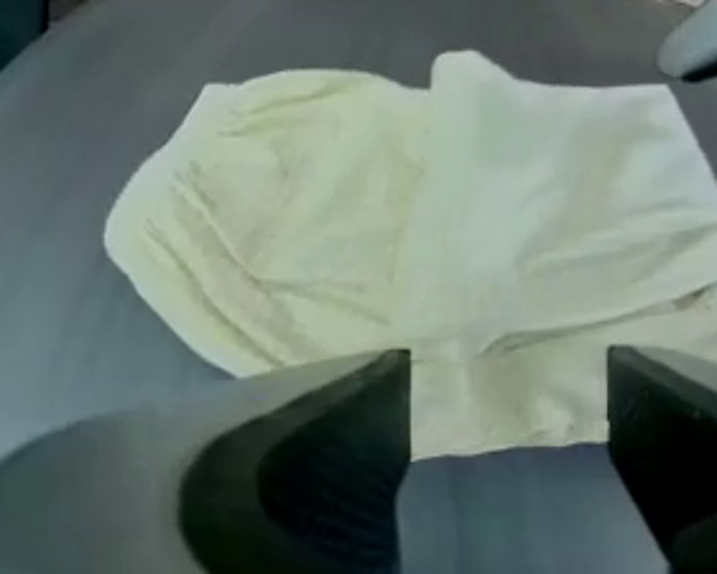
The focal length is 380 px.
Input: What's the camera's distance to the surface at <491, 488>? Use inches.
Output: 5.8 in.
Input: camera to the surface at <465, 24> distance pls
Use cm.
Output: 32.4 cm.
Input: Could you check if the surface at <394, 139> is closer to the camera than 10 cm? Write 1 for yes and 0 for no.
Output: 0
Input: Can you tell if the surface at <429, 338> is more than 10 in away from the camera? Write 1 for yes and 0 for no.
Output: 0
